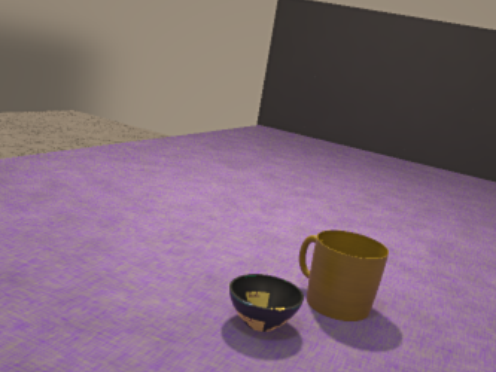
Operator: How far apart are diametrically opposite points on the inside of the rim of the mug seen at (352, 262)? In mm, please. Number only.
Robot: 92
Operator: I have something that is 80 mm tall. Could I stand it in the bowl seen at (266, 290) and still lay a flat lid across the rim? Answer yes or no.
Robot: no
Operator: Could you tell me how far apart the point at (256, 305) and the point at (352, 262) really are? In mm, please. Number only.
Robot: 133
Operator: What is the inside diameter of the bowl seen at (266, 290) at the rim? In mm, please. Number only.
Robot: 81
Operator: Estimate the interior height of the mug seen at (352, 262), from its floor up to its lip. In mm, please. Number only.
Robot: 80
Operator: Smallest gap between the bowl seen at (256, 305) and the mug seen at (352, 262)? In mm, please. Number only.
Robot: 39
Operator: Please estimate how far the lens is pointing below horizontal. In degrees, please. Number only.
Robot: 15
